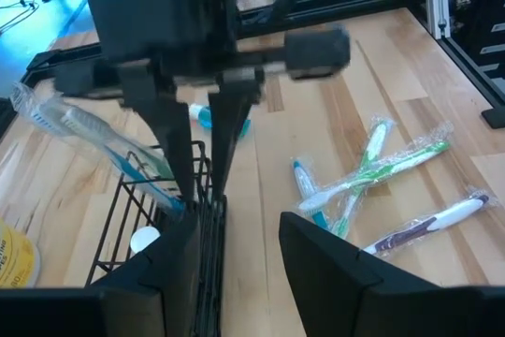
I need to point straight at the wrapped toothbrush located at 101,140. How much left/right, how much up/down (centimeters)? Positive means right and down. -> [-9.0, -0.3]
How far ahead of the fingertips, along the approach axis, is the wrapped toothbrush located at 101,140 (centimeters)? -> 11.0
